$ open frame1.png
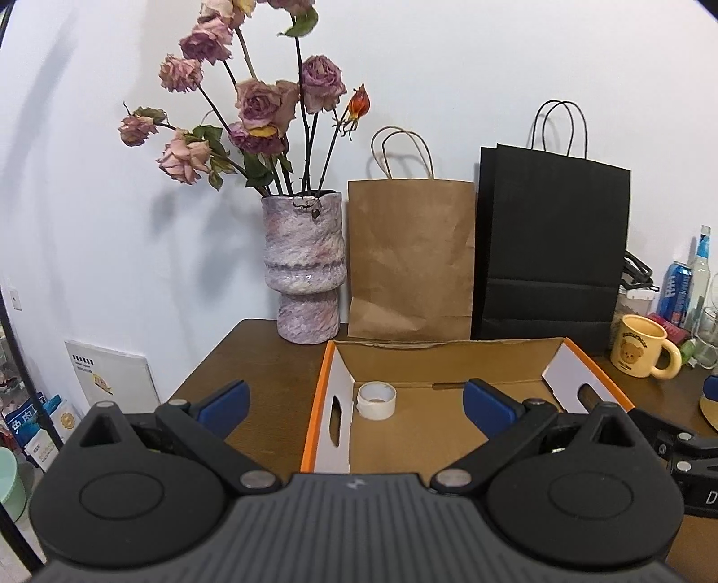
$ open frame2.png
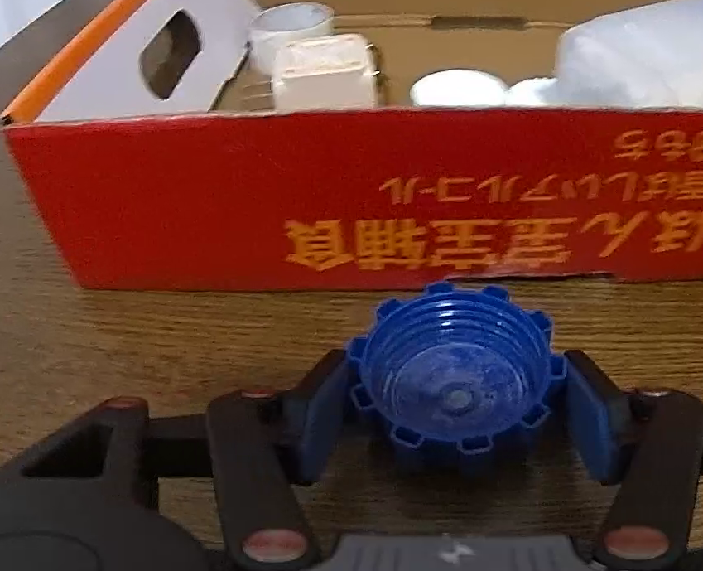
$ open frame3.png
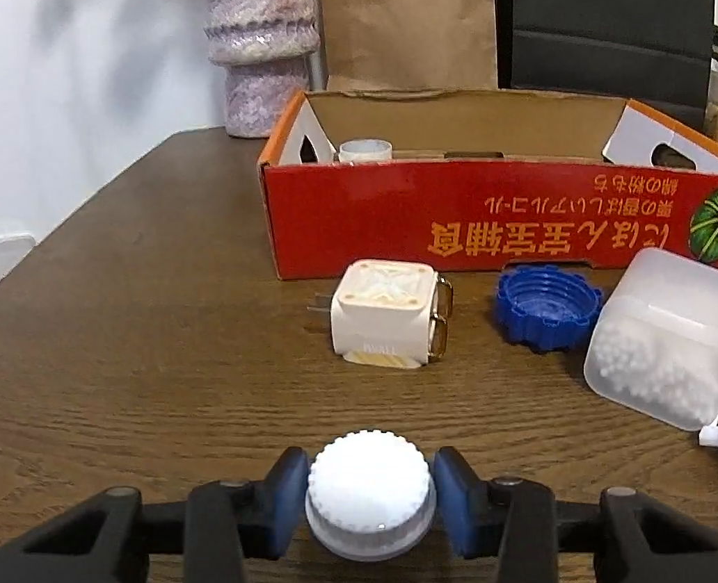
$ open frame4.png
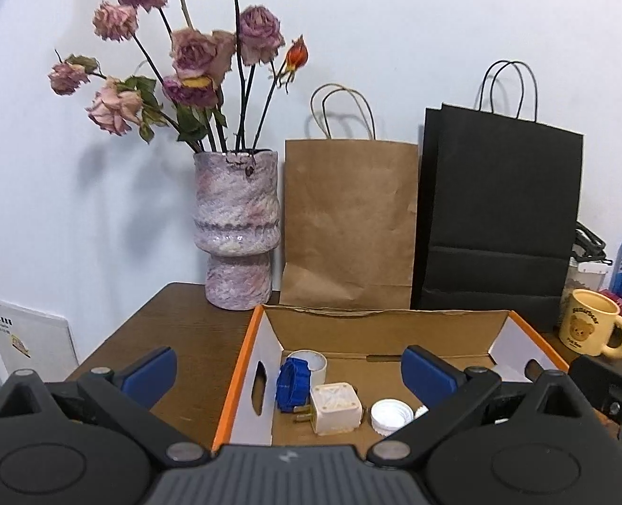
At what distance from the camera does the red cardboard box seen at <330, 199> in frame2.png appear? Roughly 17.2 cm from the viewpoint.
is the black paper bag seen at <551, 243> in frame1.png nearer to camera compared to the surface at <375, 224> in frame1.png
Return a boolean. true
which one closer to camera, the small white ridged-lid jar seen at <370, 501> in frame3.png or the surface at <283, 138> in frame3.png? The nearer one is the small white ridged-lid jar seen at <370, 501> in frame3.png.
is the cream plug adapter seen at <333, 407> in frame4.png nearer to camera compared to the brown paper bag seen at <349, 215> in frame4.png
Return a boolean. true
